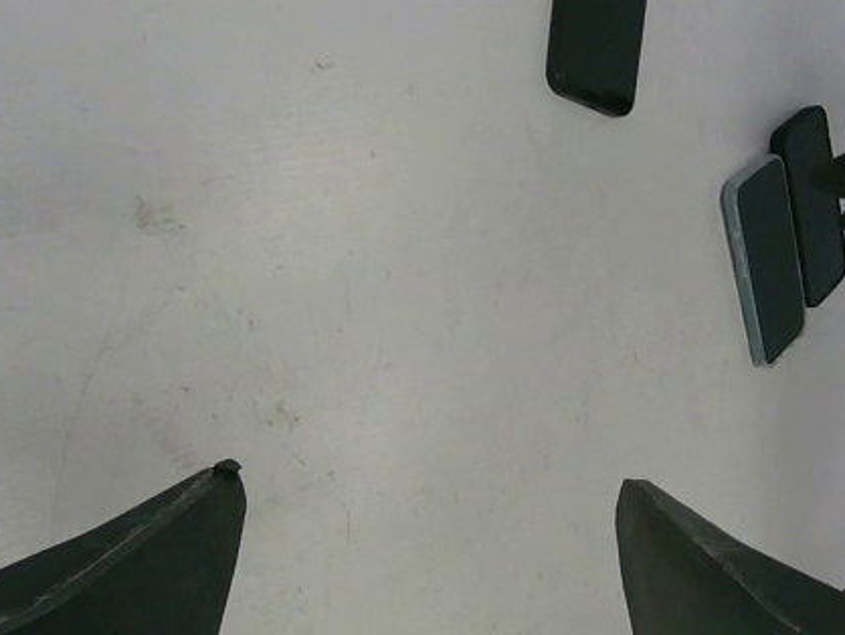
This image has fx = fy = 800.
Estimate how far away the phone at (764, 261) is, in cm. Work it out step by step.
Physical size ≈ 15.1 cm
Edges: (750, 165), (779, 357)
Size in the image = √((779 - 750)² + (357 - 165)²) = 194 px
Distance = focal length × physical size / size in the image = 800 × 15.1 / 194 = 62.3 cm
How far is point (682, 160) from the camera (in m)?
0.523
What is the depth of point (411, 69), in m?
0.371
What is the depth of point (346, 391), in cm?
36.8
